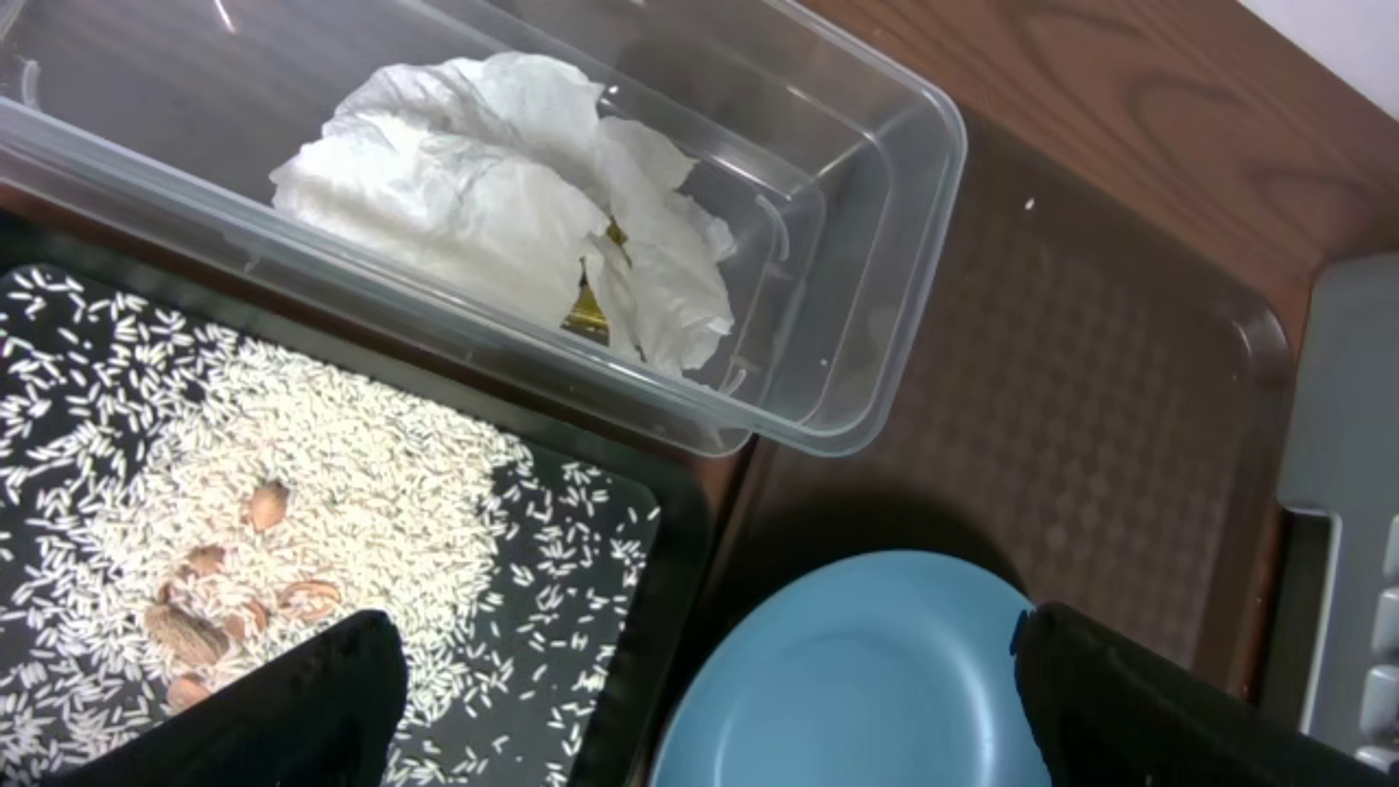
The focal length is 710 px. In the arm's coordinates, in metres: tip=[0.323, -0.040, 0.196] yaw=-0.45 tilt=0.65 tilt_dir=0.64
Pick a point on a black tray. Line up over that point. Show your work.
Black tray: at (624, 718)
Where the gripper would land: (536, 528)
Error right in the picture ≈ 0.037 m
Error up in the picture ≈ -0.077 m
Picture right, in the arm's axes = (cos(yaw), sin(yaw)) = (cos(-0.45), sin(-0.45)) = (0.900, -0.435)
Picture up, in the arm's axes = (-sin(yaw), cos(yaw)) = (0.435, 0.900)
Move = error right · picture right + error up · picture up = 0.037 · (0.900, -0.435) + (-0.077) · (0.435, 0.900) = (0.000, -0.085) m
Target = tip + move = (0.323, -0.040) + (0.000, -0.085) = (0.323, -0.125) m
Distance to move = √(0.000² + (-0.085)²) = 0.085 m
Already lined up (within 0.02 m)? 0.085 ≥ 0.02, so no
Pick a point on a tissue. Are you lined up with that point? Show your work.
Tissue: at (468, 171)
Where the gripper would land: (536, 528)
Error right in the picture ≈ -0.032 m
Error up in the picture ≈ 0.115 m
Picture right, in the arm's axes = (cos(yaw), sin(yaw)) = (cos(-0.45), sin(-0.45)) = (0.900, -0.435)
Picture up, in the arm's axes = (-sin(yaw), cos(yaw)) = (0.435, 0.900)
Move = error right · picture right + error up · picture up = -0.032 · (0.900, -0.435) + 0.115 · (0.435, 0.900) = (0.021, 0.117) m
Target = tip + move = (0.323, -0.040) + (0.021, 0.117) = (0.344, 0.077) m
Distance to move = √(0.021² + 0.117²) = 0.119 m
Lined up (within 0.02 m)? 0.119 ≥ 0.02, so no
